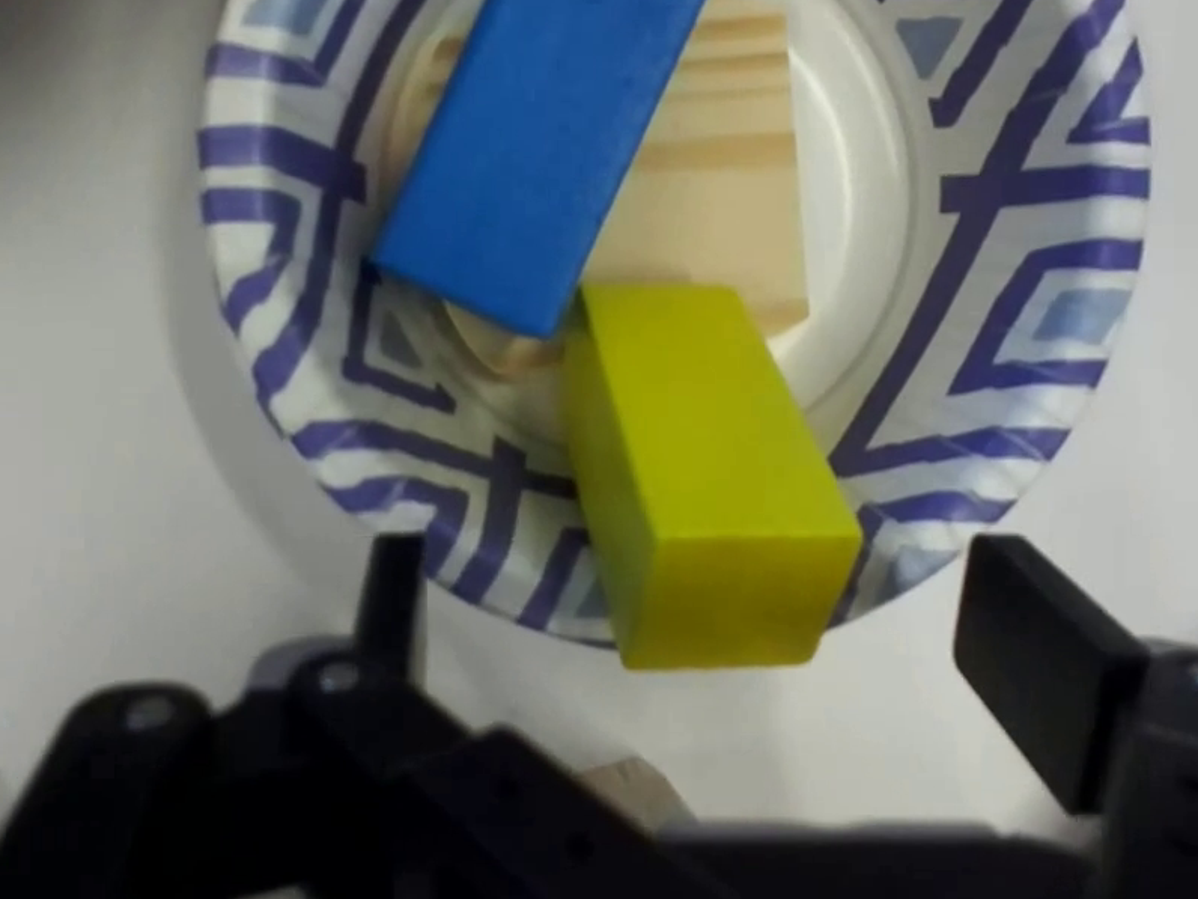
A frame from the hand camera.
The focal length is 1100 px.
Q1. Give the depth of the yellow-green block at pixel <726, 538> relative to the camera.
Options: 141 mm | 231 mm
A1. 141 mm

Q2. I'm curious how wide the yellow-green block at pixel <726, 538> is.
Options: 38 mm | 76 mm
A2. 38 mm

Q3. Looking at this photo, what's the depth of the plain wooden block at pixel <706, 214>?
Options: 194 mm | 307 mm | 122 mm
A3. 194 mm

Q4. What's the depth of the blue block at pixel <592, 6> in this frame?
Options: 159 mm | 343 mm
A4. 159 mm

